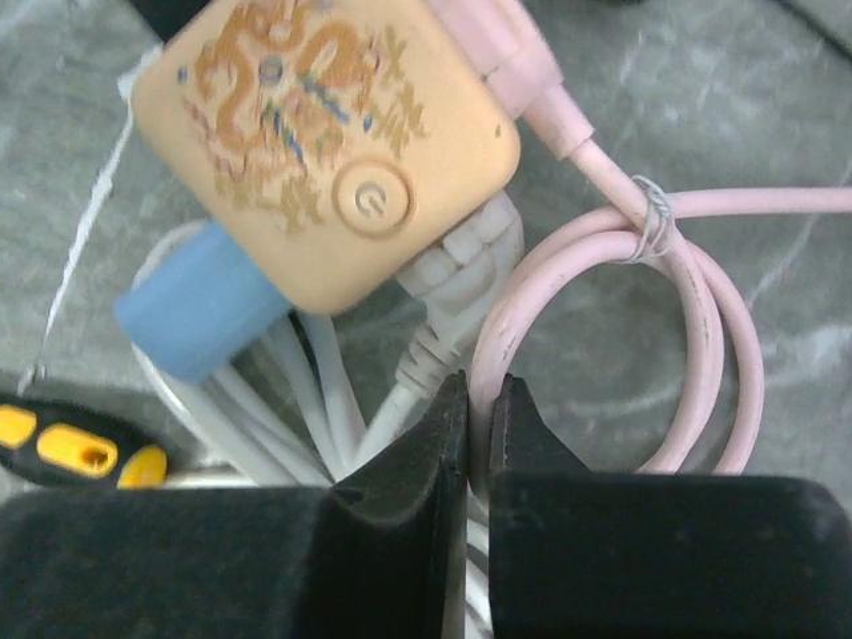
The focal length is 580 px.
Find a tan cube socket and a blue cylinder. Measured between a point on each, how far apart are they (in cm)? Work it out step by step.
Tan cube socket: pixel (326, 148), depth ~ 10.4 cm
Blue cylinder: pixel (197, 300), depth ~ 13.1 cm
Difference in the image plane ~ 4.7 cm
Depth difference = 13.1 - 10.4 = 2.7 cm
Distance = sqrt(difference in the image plane**2 + depth difference**2) = sqrt(4.7**2 + 2.7**2) = 5.4 cm
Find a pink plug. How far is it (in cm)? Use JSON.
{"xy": [514, 45], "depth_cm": 10.9}
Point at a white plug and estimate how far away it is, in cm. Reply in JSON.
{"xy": [465, 266], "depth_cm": 12.6}
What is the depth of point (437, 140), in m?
0.103
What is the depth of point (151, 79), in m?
0.104
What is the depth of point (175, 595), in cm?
3.0
